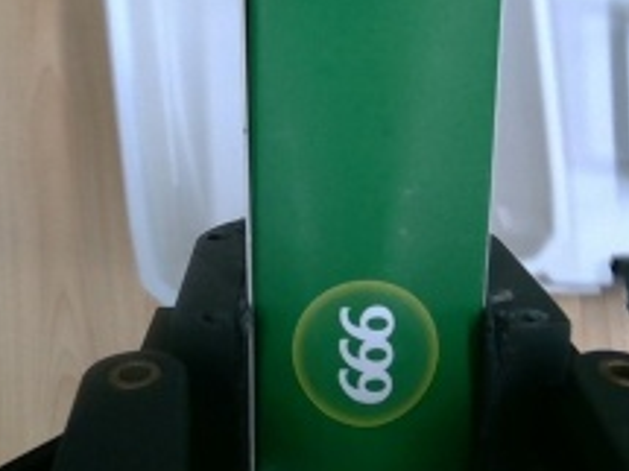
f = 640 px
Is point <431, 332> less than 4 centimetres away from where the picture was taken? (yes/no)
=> No.
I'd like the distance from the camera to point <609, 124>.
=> Looks like 38.4 centimetres.
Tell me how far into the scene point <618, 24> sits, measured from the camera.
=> I'd estimate 38.8 centimetres.
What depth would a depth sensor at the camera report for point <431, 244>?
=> Estimated at 7.8 centimetres.
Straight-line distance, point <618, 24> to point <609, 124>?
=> Estimated: 6.1 centimetres.
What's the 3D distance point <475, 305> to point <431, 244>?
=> Best guess: 1.0 centimetres.
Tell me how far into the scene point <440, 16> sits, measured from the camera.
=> 7.3 centimetres, roughly.
